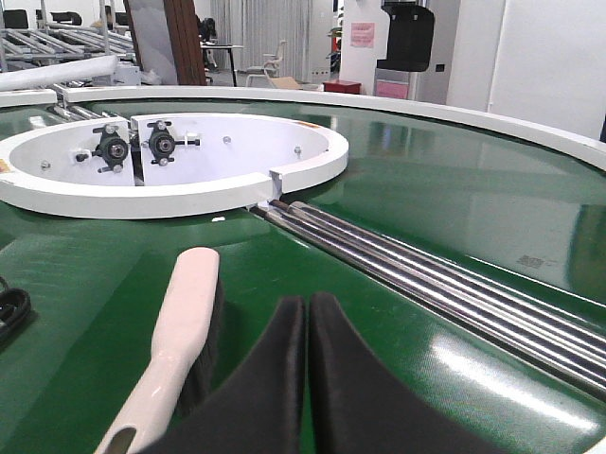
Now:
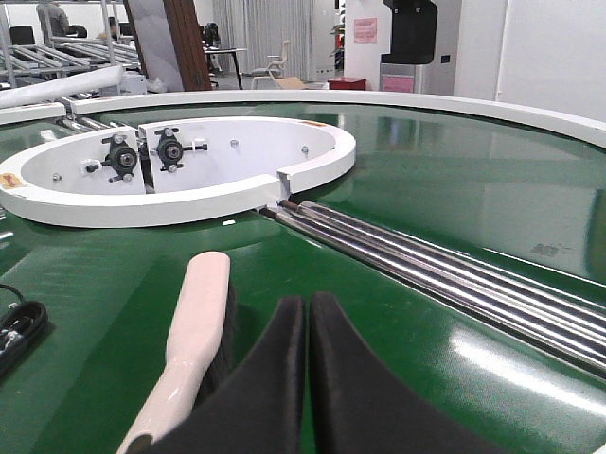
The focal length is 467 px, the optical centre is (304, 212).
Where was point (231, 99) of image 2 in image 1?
[225, 96]
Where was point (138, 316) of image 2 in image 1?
[123, 309]
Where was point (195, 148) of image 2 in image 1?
[187, 142]
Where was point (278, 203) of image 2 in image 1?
[269, 202]
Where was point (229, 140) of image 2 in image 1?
[222, 136]
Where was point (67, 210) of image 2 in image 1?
[55, 198]
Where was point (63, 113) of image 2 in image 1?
[55, 101]
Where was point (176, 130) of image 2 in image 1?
[169, 124]
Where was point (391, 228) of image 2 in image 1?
[380, 232]
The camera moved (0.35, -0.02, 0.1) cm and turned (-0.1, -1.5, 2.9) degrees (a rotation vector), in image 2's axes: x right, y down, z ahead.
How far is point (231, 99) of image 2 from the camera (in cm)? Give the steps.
In image 1: (225, 96)
Lens distortion: small
With the camera's turn undone = (225, 96) rotated by (0.1, 1.5, -2.9) degrees = (232, 99)
Disparity in x = 232 - 231 = 1 px, too small to triangulate
Depth by eye: about 166.9 cm
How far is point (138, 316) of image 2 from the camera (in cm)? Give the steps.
In image 1: (123, 309)
Lens distortion: small
With the camera's turn undone = (123, 309) rotated by (0.1, 1.5, -2.9) degrees = (142, 316)
Disparity in x = 142 - 138 = 4 px, too small to triangulate
Depth by eye: about 43.8 cm
